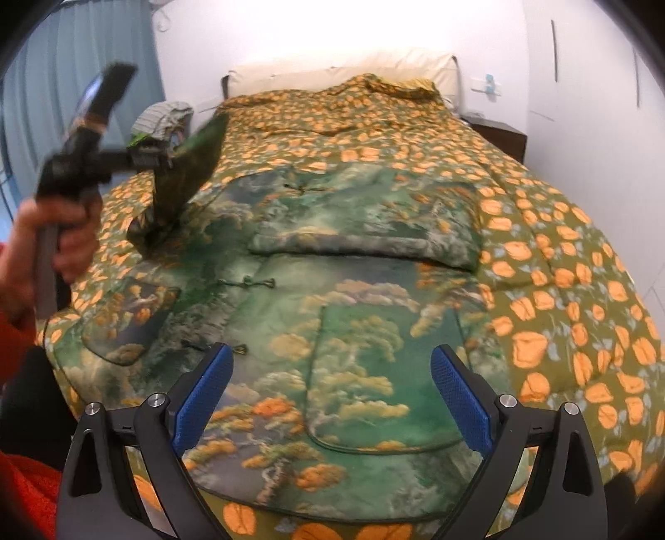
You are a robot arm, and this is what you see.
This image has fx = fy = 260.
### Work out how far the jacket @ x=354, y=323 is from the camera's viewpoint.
0.233 m

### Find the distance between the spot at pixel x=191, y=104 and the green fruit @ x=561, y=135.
not in frame

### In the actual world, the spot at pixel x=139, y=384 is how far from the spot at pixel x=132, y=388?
0.011 m

